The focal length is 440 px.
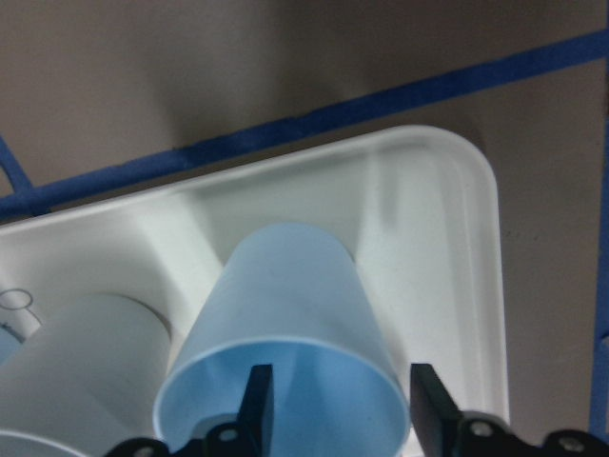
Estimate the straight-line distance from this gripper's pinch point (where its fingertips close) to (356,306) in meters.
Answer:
0.035

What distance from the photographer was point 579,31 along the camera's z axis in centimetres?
15.8

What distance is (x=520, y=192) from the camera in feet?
0.625

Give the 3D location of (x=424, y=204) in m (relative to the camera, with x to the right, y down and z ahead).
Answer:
(0.050, -0.010, 0.190)

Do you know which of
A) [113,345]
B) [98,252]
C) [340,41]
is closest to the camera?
[340,41]

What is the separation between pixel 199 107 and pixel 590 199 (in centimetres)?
17.1

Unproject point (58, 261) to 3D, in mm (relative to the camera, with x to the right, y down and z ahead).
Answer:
(-116, 16, 203)

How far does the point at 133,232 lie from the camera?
0.196 meters

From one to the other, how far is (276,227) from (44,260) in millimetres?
109

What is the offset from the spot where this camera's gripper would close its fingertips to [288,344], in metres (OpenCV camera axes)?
(-0.020, -0.009, 0.028)

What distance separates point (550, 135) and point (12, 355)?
23.1 cm

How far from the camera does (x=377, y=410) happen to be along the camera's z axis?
0.150 m

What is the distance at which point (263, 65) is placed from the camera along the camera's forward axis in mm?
163

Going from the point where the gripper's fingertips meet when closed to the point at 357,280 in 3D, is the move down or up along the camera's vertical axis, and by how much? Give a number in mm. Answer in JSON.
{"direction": "up", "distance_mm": 37}

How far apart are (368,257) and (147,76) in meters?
0.120

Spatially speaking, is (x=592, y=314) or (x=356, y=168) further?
(x=592, y=314)

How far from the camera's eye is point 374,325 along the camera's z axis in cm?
14.8

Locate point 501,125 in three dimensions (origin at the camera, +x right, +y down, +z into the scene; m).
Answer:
(0.077, -0.041, 0.176)

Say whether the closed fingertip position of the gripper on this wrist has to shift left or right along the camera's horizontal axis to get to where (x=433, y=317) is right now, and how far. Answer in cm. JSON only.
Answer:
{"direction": "right", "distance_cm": 5.1}

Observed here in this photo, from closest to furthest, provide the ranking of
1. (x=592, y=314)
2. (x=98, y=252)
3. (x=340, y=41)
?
(x=340, y=41) < (x=98, y=252) < (x=592, y=314)

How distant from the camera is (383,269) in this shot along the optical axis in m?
0.207

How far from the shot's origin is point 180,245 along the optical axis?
19.9cm

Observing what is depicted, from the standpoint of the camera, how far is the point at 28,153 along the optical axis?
7.10 inches

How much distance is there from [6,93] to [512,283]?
0.234 m

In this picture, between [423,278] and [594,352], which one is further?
[594,352]

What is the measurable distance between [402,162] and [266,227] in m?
0.064
